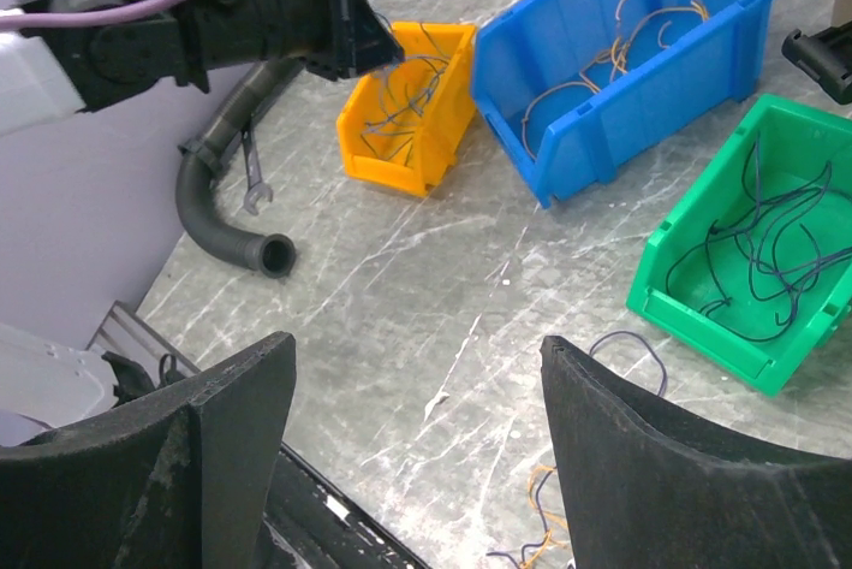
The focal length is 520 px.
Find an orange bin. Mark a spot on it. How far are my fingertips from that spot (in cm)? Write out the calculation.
Where the fingertips would meet: pixel (415, 343), depth ≈ 14.9 cm
Orange bin: pixel (399, 138), depth ≈ 63.7 cm
Ahead = object depth - fingertip depth = 63.7 - 14.9 = 48.8 cm
Right of the fingertips ≈ -3.9 cm
Down from the fingertips ≈ -18.8 cm
Total distance = sqrt(ahead^2 + right^2 + down^2) = sqrt(48.8^2 + (-3.9)^2 + (-18.8)^2) = 52.4 cm
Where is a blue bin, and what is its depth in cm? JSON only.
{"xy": [590, 129], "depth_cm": 42.2}
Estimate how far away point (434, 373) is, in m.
0.51
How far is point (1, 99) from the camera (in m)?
0.31
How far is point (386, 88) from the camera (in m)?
0.61
